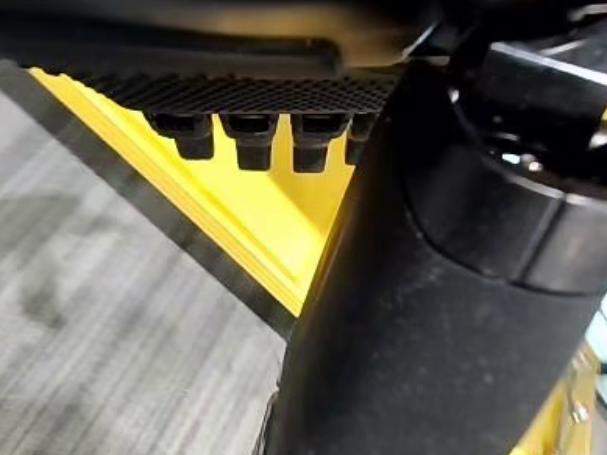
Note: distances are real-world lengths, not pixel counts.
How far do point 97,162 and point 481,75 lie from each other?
2.173ft

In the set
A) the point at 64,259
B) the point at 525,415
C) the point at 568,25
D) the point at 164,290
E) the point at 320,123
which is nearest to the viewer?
the point at 568,25

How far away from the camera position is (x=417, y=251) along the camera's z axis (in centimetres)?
6.7

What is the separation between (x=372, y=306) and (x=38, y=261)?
61.9 cm

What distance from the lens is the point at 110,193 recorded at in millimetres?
653

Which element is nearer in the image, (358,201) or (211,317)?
(358,201)

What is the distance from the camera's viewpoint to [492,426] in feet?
0.257

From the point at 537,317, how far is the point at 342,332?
2.8cm

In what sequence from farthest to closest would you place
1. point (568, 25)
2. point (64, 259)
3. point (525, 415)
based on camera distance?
1. point (64, 259)
2. point (525, 415)
3. point (568, 25)

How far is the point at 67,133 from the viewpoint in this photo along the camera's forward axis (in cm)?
62.1

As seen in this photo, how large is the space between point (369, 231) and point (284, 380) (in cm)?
3.6

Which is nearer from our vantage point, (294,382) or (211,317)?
(294,382)

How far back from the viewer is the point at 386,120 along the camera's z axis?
0.229ft

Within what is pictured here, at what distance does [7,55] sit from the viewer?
62mm

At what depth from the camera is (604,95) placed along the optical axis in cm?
6.0

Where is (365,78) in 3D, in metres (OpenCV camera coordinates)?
(0.011, -0.026, 0.082)

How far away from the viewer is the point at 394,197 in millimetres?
68

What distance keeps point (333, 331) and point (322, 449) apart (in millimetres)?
21

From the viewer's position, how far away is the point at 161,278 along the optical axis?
0.696 m

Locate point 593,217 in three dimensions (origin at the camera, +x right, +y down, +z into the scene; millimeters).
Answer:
(37, -1, 61)

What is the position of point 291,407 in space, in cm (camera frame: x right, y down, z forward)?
(-0.2, 3.1, 8.6)

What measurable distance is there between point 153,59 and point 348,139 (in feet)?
0.295

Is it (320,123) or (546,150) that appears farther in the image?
(320,123)
